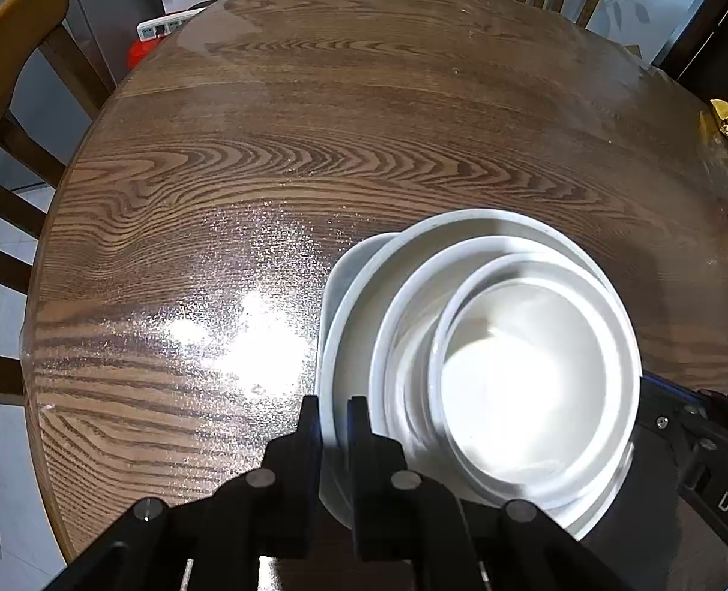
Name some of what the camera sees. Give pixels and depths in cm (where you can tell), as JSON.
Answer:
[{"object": "small bowl", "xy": [523, 367], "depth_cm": 14.0}, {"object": "floor", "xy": [12, 498]}, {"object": "white plate", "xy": [342, 289]}, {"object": "round wooden table", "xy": [282, 162], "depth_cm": 22.4}]

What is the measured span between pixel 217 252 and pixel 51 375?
0.132 meters

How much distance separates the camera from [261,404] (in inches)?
6.76

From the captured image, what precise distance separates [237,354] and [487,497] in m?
0.135

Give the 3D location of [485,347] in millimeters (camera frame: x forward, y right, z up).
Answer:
(143, 49, -21)

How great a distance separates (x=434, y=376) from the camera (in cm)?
10.8

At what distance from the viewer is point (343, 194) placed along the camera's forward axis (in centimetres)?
21.9

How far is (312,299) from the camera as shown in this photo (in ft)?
0.636

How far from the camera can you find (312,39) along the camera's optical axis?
281 mm

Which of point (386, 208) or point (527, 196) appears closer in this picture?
point (386, 208)

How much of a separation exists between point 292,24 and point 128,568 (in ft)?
1.340

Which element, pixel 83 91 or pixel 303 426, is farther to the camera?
pixel 83 91

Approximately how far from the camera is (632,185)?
0.271 meters

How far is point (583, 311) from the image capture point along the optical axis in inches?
5.03

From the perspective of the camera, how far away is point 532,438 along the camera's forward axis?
0.128 metres

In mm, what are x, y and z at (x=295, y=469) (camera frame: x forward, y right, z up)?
(81, -16, -42)

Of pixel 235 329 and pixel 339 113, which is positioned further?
pixel 339 113

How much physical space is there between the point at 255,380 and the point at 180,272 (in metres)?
0.077
